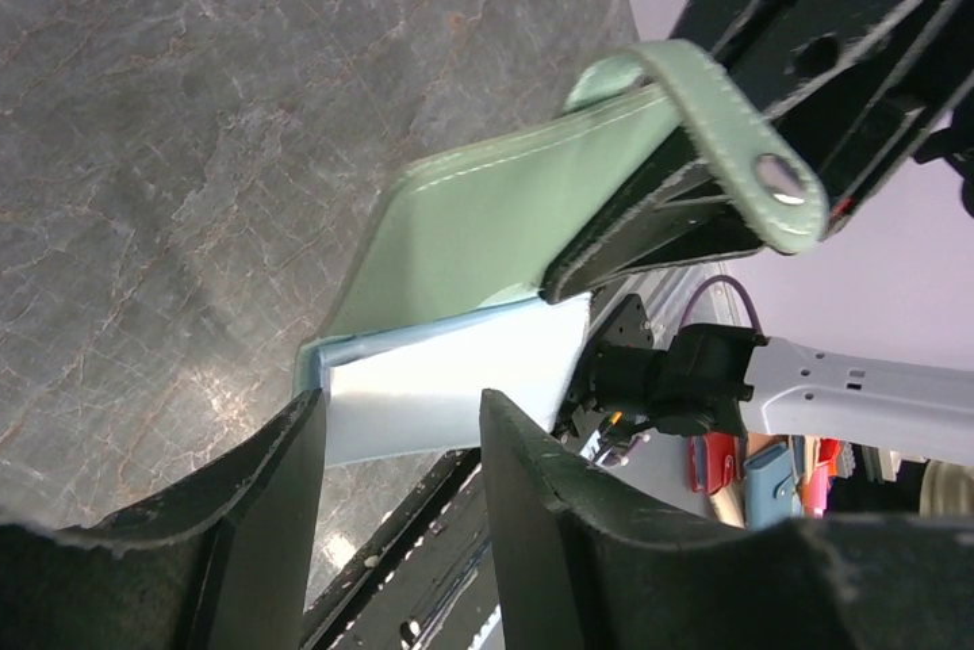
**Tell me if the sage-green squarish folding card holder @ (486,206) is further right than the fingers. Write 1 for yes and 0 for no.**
1

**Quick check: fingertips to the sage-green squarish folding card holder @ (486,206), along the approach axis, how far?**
Around 1.2 centimetres.

